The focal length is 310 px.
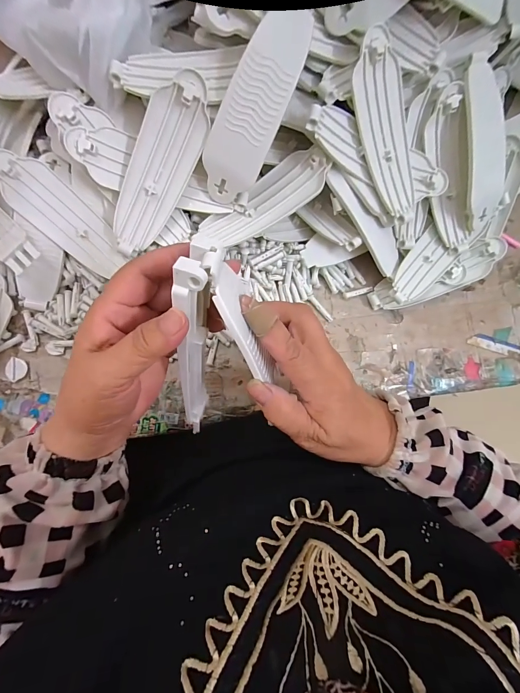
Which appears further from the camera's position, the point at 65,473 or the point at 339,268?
the point at 339,268

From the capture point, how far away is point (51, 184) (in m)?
0.312

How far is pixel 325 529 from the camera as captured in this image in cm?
18.7

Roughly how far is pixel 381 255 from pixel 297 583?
317 millimetres

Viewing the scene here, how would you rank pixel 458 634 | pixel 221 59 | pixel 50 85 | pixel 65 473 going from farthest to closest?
pixel 50 85
pixel 221 59
pixel 65 473
pixel 458 634

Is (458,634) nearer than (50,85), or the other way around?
(458,634)

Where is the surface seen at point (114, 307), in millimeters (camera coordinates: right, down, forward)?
(-85, -23, 184)

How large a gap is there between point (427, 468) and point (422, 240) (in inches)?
10.16

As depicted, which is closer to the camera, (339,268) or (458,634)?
(458,634)

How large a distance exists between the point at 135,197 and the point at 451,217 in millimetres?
341

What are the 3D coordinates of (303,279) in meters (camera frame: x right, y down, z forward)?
(0.051, -0.079, 0.368)

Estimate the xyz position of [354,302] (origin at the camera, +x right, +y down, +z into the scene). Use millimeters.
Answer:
(115, -54, 382)

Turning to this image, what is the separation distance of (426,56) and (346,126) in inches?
3.86

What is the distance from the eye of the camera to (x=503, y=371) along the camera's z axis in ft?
1.297

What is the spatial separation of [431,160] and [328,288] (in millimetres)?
167

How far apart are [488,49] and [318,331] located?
348 mm

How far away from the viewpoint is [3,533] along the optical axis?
0.631ft

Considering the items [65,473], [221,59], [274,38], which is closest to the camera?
[65,473]

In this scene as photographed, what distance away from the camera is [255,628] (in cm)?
14.8

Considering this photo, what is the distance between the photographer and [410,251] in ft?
1.193

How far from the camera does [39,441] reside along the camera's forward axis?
204 millimetres

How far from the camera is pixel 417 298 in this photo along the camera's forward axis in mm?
364

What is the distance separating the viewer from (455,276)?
37.1 centimetres
